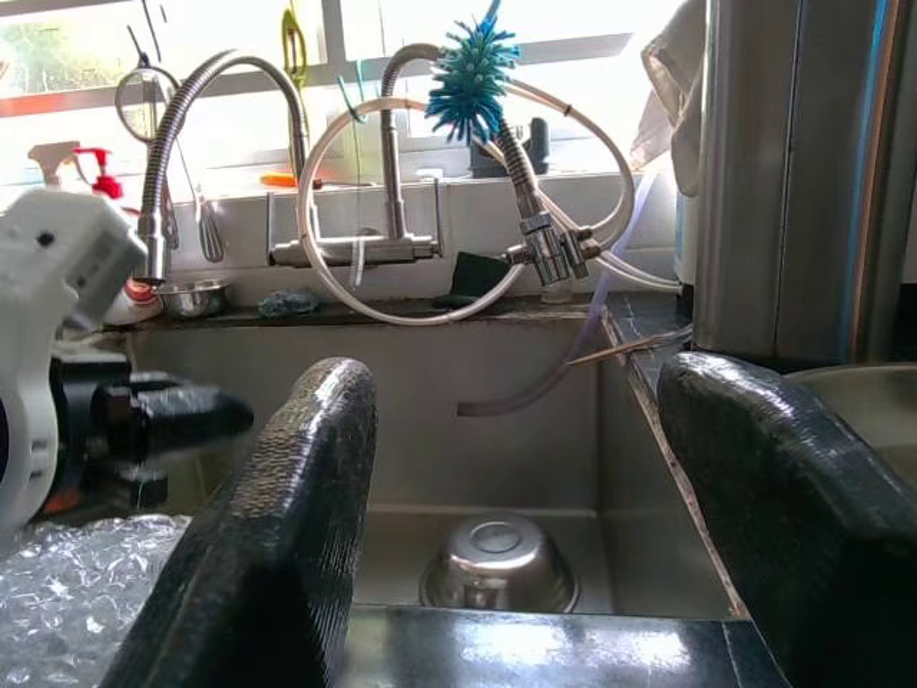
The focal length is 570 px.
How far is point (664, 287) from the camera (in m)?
0.52
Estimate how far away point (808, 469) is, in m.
0.06
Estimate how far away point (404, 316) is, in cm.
59.4
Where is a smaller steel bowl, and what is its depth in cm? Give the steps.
Location: (195, 300)
Opposite edges: (163, 303), (225, 296)
Span in the image = √((225 − 163)² + (303 − 296)²) = 62 px
Physical span ≈ 7.0 cm
Depth = focal length × physical span / span in the image = 570 × 7.0 / 62 = 64.4 cm
